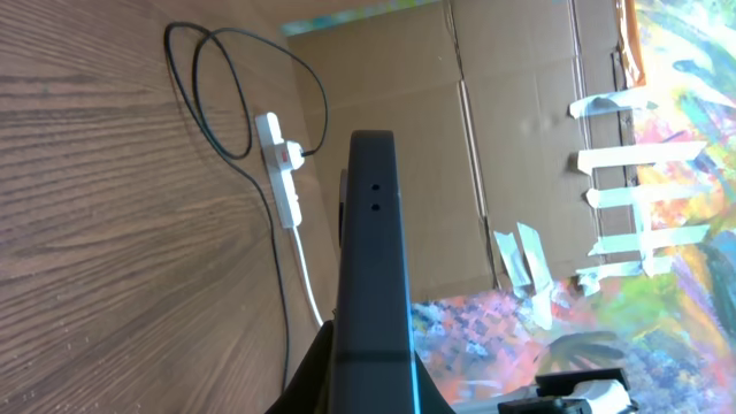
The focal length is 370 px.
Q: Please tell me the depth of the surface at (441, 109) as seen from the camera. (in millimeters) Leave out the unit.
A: 1025
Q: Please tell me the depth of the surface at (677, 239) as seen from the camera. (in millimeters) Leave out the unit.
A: 1051
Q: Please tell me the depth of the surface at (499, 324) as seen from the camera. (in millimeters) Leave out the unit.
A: 1127
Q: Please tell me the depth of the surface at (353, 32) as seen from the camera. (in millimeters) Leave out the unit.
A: 1007
